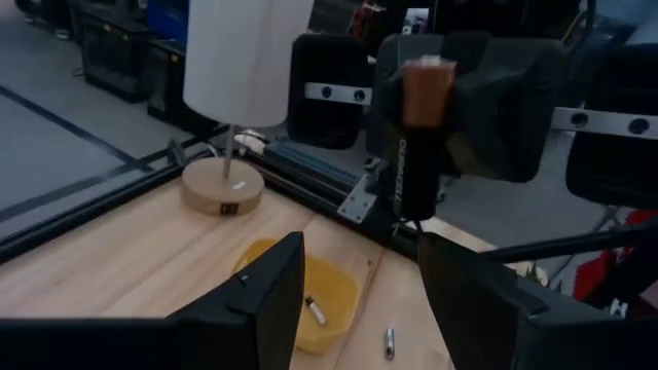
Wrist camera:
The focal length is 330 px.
If this photo were printed on thin paper and viewed from the back against a light, which side would the Duracell battery seen at (428, 72) be on, left or right?
left
Dragging the Duracell battery seen at (428, 72) to the left in the image: toward the centre or away from the centre?
toward the centre
